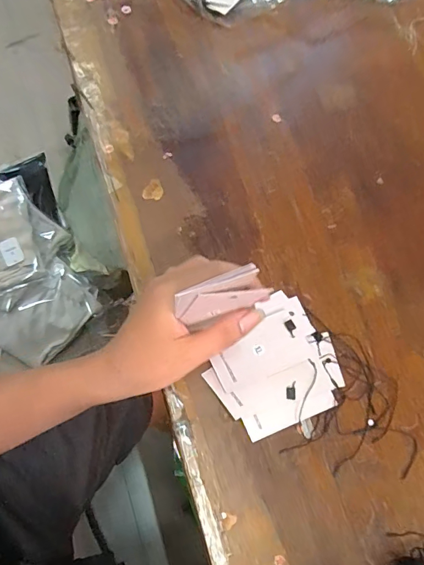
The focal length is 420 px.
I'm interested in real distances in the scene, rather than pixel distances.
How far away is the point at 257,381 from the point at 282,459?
68 millimetres

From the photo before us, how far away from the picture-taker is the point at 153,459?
1.008 m

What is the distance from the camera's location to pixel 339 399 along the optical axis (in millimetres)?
373

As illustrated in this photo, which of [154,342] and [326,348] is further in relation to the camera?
[326,348]

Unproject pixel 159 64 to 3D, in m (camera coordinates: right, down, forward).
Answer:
(-0.063, -0.232, 0.511)

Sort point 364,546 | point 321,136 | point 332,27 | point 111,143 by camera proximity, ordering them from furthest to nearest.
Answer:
1. point 332,27
2. point 321,136
3. point 111,143
4. point 364,546

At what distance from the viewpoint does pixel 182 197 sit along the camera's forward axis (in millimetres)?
445

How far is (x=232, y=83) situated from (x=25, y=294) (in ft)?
2.417

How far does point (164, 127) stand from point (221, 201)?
104 mm

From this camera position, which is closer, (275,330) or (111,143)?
(275,330)

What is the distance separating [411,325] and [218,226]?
7.91 inches

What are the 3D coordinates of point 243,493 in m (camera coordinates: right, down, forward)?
(0.027, 0.174, 0.324)

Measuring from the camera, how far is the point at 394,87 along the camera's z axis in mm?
548

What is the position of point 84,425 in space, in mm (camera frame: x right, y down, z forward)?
(-150, 170, 456)

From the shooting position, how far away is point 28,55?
1.494 m

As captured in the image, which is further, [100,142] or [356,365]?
[100,142]

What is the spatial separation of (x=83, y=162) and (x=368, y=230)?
2.232 ft

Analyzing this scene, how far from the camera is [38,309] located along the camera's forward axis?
103.8 centimetres

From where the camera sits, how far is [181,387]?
35.5 cm

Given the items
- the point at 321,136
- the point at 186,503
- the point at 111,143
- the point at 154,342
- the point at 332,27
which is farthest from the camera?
the point at 186,503

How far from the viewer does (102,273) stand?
3.482ft

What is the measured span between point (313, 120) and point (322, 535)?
0.416 m

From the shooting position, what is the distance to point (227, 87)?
20.69 inches
